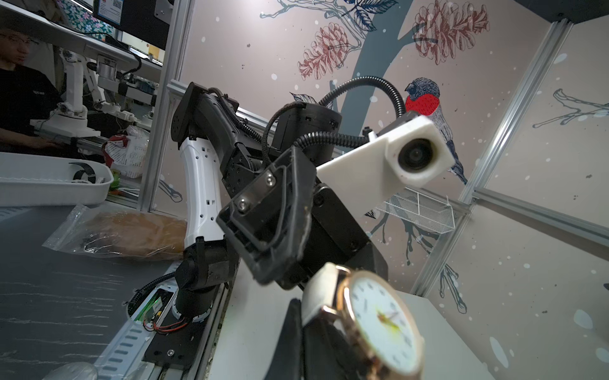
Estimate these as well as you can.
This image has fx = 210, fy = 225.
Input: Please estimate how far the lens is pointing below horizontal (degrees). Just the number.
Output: 14
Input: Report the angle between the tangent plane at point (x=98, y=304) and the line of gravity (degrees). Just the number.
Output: 90
